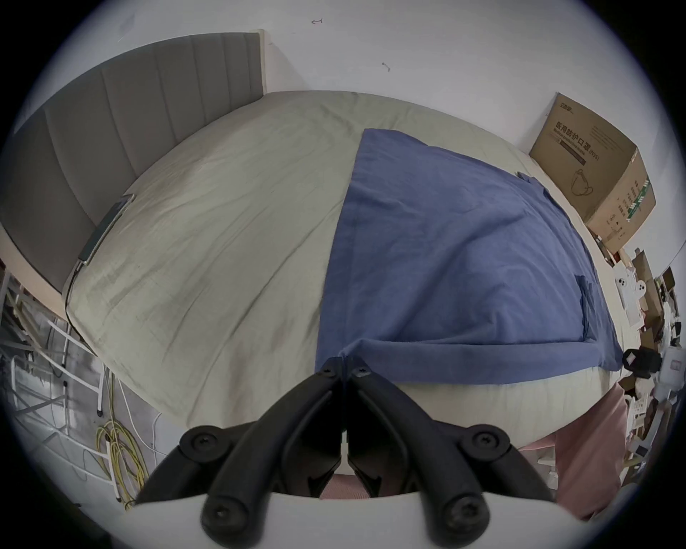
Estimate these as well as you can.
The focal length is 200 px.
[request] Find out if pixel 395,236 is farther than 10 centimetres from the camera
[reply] yep
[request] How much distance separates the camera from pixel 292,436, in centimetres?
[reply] 5.0 centimetres
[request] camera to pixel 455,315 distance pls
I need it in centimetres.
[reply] 15.8 centimetres
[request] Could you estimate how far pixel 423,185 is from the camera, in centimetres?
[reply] 27.2 centimetres
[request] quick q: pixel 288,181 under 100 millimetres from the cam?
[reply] nope
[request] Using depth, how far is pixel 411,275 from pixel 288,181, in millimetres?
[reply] 200 millimetres
